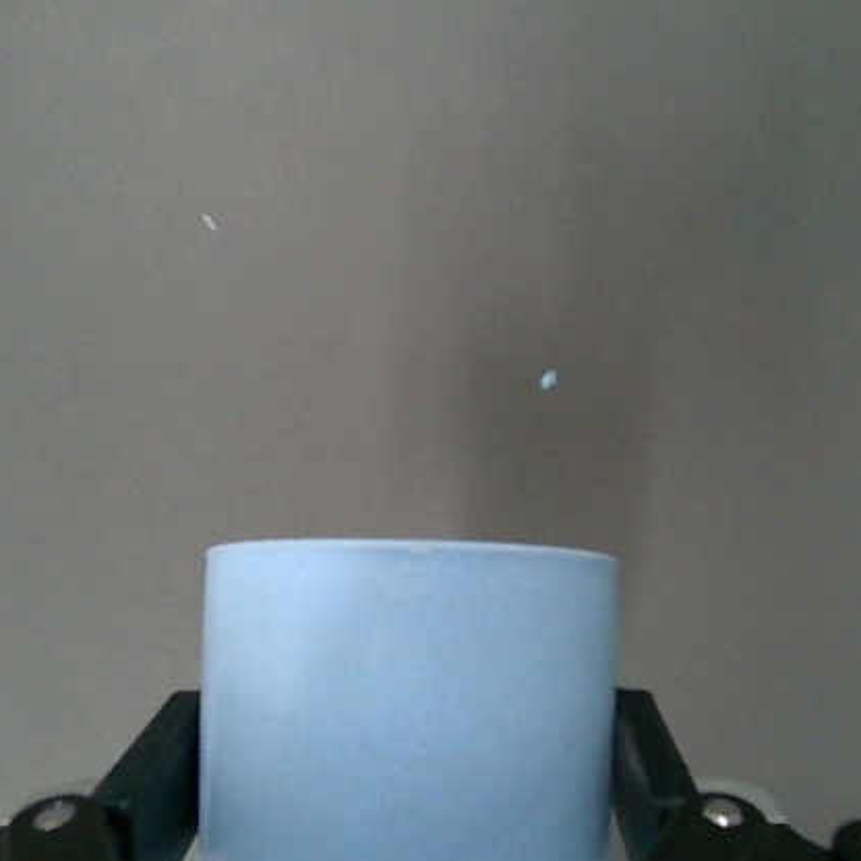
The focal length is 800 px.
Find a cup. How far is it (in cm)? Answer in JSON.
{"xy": [408, 715], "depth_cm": 11.2}
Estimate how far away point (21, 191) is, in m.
0.319
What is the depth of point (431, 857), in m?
0.112
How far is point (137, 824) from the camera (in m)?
0.119
